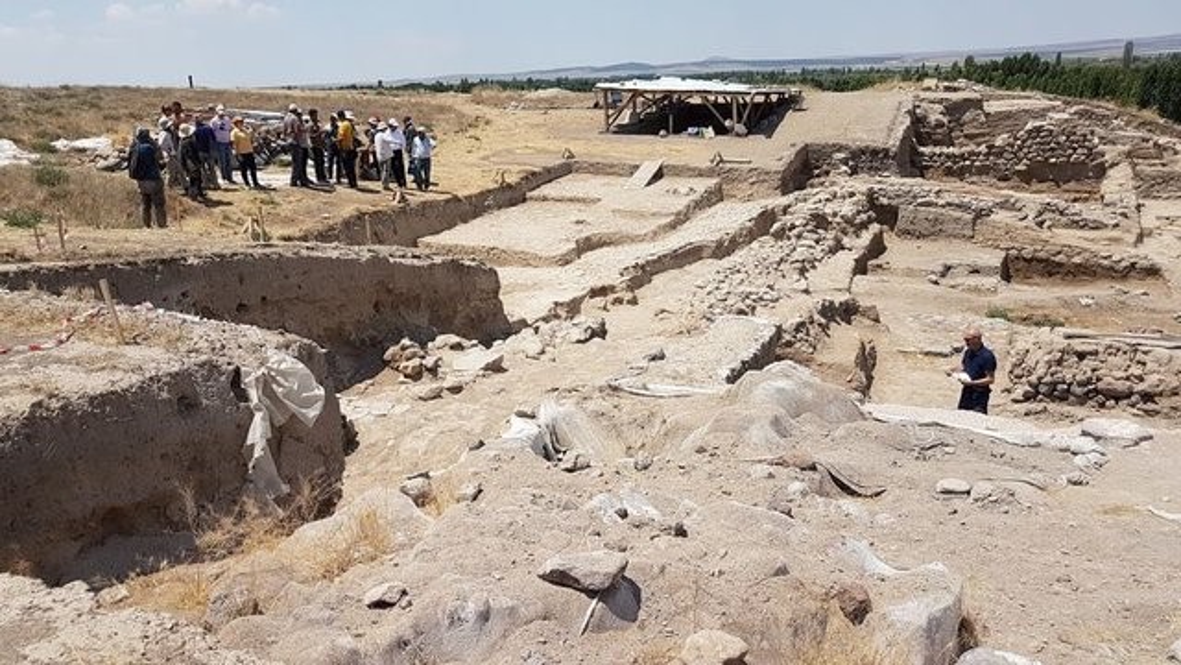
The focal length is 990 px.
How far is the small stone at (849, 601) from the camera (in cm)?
421.5
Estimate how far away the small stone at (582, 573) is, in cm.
404.7
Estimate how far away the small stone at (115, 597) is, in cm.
443.8
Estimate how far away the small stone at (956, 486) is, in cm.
586.3
